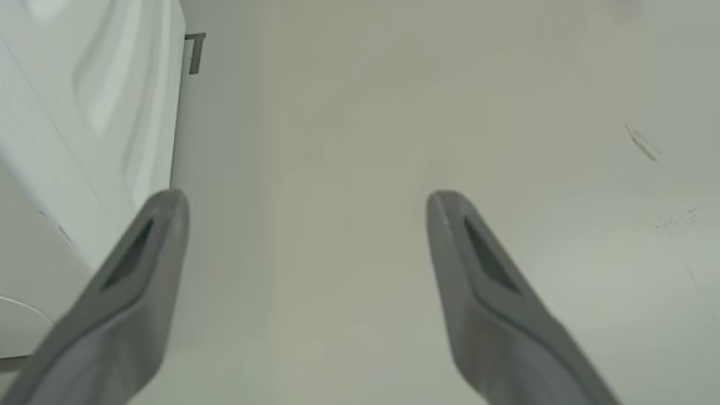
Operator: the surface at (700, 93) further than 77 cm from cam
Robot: no
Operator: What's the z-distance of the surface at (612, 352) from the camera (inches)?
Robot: 17 in
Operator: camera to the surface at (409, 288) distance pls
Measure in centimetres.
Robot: 48 cm
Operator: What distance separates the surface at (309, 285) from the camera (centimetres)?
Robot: 49 cm
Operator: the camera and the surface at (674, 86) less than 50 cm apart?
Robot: no
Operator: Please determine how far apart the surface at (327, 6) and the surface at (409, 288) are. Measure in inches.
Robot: 16 in
